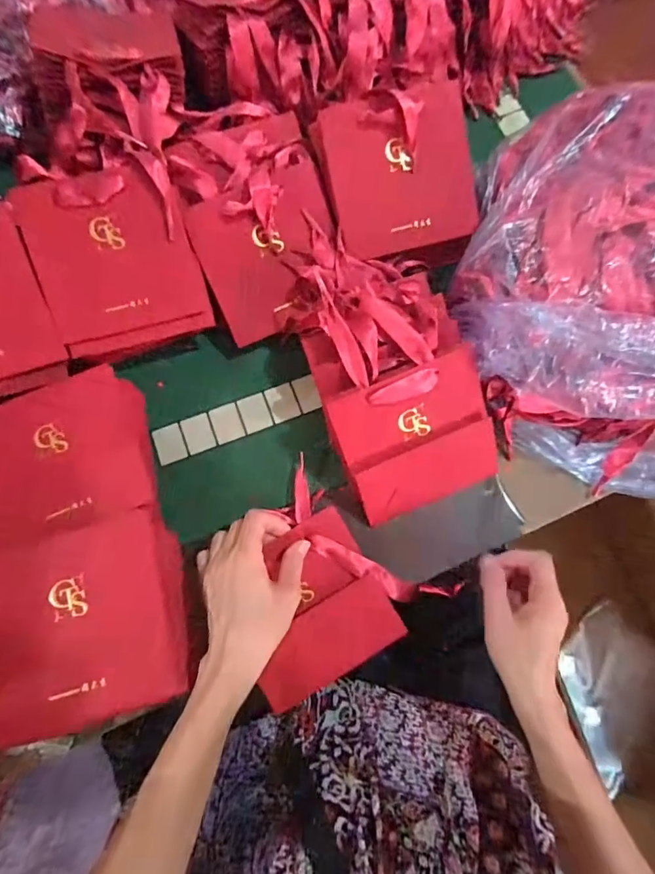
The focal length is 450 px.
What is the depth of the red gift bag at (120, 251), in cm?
42.4
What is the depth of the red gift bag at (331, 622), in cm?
41.3
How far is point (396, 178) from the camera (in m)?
0.44
